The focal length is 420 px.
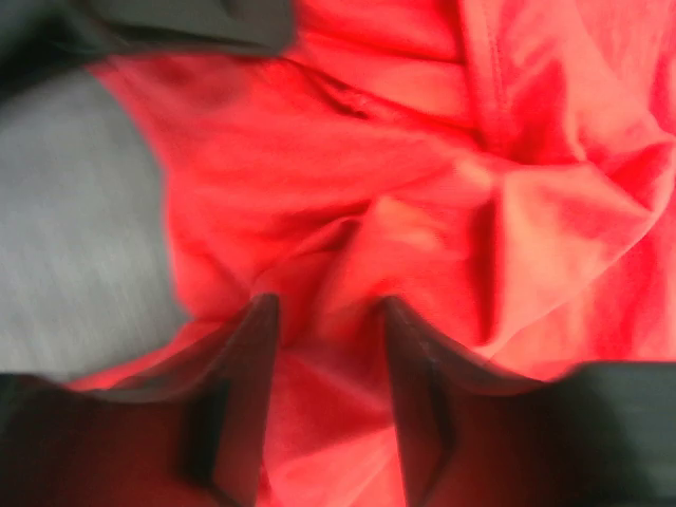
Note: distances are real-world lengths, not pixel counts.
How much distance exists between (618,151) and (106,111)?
0.674ft

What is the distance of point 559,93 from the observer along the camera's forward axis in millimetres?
143

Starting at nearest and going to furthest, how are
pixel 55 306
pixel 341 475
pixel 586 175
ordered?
1. pixel 586 175
2. pixel 341 475
3. pixel 55 306

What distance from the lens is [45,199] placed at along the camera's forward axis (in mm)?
185

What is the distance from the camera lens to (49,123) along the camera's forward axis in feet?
0.578

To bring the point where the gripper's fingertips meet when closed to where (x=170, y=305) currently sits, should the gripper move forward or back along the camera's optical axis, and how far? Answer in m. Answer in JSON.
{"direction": "forward", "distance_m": 0.049}

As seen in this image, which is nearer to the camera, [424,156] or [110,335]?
[424,156]

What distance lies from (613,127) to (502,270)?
69mm

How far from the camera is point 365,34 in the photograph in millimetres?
149

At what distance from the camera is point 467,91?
0.494ft

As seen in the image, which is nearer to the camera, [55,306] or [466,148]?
[466,148]

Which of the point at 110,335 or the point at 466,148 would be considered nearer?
the point at 466,148

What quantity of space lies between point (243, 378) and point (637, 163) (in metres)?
0.160

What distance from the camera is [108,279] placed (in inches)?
7.68

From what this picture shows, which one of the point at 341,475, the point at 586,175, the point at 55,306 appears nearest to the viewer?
the point at 586,175

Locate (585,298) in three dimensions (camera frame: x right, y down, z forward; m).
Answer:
(0.107, 0.019, 0.179)

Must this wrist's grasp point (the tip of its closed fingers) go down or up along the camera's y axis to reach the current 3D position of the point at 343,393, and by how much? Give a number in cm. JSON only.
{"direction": "down", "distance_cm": 3.1}

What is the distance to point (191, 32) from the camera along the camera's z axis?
4.42 inches

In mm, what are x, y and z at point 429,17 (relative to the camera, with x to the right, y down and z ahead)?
(32, -84, 145)

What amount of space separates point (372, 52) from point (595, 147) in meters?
0.089

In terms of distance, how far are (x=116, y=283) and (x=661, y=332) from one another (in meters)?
0.247

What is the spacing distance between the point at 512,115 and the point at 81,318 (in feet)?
0.695

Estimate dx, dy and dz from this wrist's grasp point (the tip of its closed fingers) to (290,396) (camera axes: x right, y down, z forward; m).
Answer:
(-0.014, 0.034, 0.005)

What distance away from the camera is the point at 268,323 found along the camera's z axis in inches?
4.64

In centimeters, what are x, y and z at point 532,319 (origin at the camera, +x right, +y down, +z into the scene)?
(6.9, 2.3, 14.8)

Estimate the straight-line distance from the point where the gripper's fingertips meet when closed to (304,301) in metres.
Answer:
0.009

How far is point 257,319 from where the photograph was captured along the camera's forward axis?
116 millimetres
